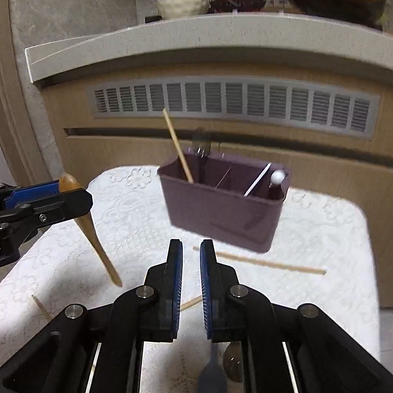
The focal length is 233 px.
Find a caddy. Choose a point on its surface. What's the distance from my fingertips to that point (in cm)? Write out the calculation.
Where the fingertips would meet: at (192, 248), depth ≈ 12.9 cm
Caddy: at (222, 216), depth ≈ 31.3 cm
Forward = object depth - fingertip depth = 31.3 - 12.9 = 18.4 cm
Right of the fingertips ≈ 4.2 cm
Down from the fingertips ≈ 0.7 cm
Total distance = √(forward² + right² + down²) = √(18.4² + 4.2² + 0.7²) = 18.9 cm
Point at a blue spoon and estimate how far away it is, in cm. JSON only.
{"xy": [211, 383], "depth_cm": 17.8}
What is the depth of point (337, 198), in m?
0.38
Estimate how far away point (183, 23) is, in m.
0.30
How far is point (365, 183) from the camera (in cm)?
34.7
